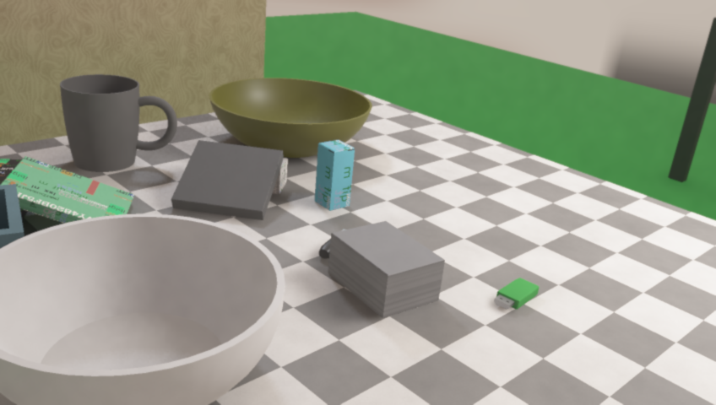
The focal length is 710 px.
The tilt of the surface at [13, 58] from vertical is 0 deg.
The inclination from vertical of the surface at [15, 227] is 90 deg.
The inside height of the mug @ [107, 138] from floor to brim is 8.5 centimetres.
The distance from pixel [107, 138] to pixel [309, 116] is 28.4 centimetres.
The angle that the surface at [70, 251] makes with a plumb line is 12 deg.
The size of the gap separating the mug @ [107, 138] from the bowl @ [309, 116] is 5.2 centimetres.
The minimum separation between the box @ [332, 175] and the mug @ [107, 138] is 17.0 centimetres.
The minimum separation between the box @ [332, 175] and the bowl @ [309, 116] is 6.4 centimetres.
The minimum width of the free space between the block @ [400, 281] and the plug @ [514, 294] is 4.4 centimetres.
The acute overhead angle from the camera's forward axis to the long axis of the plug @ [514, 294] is 39 deg.
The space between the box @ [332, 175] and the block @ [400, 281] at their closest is 10.5 centimetres.
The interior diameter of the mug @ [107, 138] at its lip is 7.5 centimetres.
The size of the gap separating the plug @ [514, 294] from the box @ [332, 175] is 19.9 centimetres.
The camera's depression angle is 24 deg.
